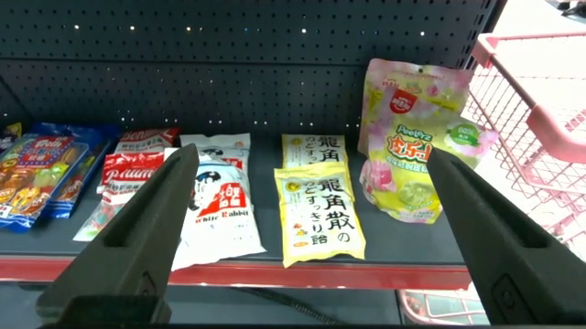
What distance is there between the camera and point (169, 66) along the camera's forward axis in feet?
1.754

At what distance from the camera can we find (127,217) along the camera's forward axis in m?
0.089

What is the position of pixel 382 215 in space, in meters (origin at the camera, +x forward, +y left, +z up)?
(0.498, -0.151, -0.074)

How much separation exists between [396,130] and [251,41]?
0.275 m

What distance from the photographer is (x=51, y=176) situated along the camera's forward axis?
0.514 meters

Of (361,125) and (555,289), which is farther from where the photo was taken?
(361,125)

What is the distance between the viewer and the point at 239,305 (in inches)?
29.39

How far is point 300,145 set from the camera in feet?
1.890

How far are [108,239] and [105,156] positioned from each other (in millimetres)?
540

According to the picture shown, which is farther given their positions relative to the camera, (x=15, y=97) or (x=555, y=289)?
(x=15, y=97)

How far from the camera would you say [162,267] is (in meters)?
0.094

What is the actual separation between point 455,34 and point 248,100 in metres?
0.366

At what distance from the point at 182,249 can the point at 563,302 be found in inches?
16.40

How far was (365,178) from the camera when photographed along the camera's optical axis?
509 mm

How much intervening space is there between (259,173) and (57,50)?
0.411 meters

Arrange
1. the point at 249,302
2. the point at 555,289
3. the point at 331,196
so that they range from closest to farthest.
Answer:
1. the point at 555,289
2. the point at 331,196
3. the point at 249,302

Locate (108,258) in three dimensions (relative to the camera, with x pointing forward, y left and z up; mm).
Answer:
(76, 46, -22)

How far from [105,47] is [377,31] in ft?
1.506

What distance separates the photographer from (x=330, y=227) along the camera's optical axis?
1.492ft

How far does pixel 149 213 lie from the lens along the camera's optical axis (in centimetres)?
9.2

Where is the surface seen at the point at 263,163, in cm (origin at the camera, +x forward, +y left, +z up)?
(56.8, 5.1, 1.3)

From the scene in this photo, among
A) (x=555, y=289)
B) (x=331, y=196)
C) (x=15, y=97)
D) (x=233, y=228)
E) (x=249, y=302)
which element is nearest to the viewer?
(x=555, y=289)

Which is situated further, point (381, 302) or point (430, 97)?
point (381, 302)
